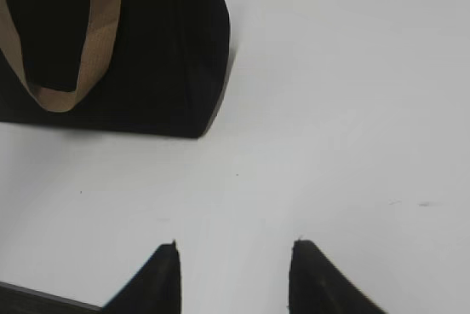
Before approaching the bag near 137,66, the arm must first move 7.9 centimetres to the left and 2.1 centimetres up.
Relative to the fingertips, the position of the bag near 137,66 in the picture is higher.
